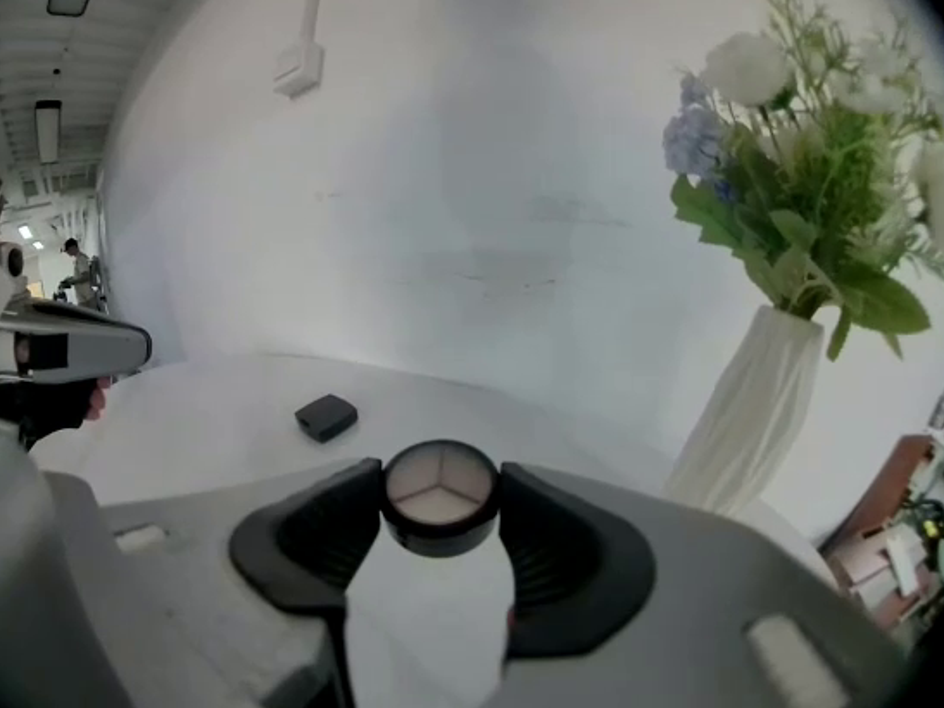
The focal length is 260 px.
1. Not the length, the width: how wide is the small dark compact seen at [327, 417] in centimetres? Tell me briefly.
Approximately 7.1 cm.
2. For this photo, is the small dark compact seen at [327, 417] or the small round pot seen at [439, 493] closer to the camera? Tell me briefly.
The small round pot is nearer.
